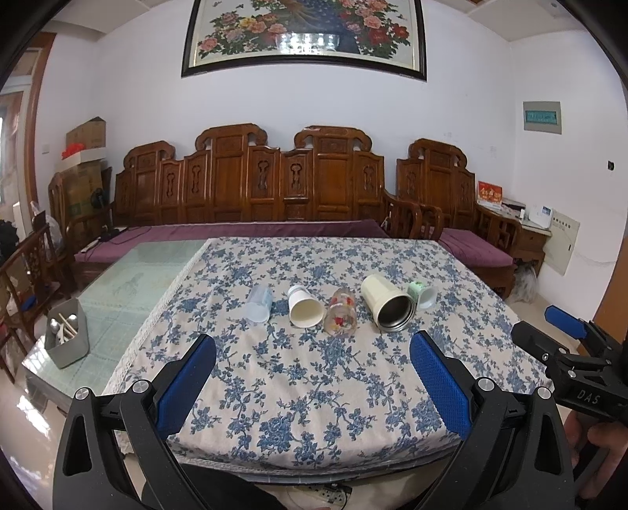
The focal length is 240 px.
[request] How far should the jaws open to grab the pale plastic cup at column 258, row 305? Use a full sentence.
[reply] The pale plastic cup at column 258, row 305 has a width of 5.1 centimetres.
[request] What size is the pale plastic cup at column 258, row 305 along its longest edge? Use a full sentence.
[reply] The longest measurement of the pale plastic cup at column 258, row 305 is around 8.8 centimetres.
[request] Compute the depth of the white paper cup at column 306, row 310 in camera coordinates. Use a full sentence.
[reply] From the viewpoint of this photo, the white paper cup at column 306, row 310 is 48.2 centimetres away.
